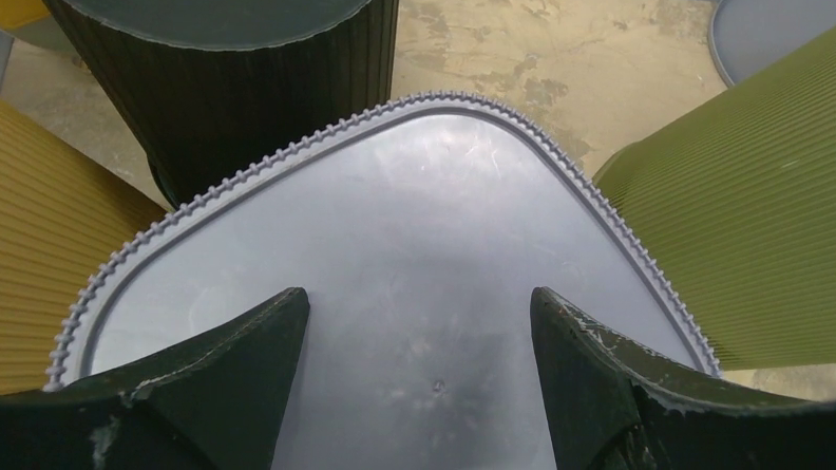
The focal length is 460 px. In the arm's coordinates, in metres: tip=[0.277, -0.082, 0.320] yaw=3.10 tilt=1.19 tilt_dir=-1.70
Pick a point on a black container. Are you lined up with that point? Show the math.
Black container: at (236, 52)
Spot straight below the gripper: (413, 302)
Offset right in the image ~ -0.079 m
Offset up in the image ~ 0.110 m
Image right, in the arm's axes = (cos(yaw), sin(yaw)) = (cos(3.10), sin(3.10)) = (-0.999, 0.042)
Image up, in the arm's axes = (-sin(yaw), cos(yaw)) = (-0.042, -0.999)
Move = offset right * image right + offset up * image up = -0.079 * (-0.999, 0.042) + 0.110 * (-0.042, -0.999) = (0.074, -0.113) m
Target = tip + move = (0.277, -0.082) + (0.074, -0.113) = (0.351, -0.195) m
Distance to move = sqrt(0.074**2 + (-0.113)**2) = 0.135 m
Lined up (within 0.02 m)? 0.135 >= 0.02, so no
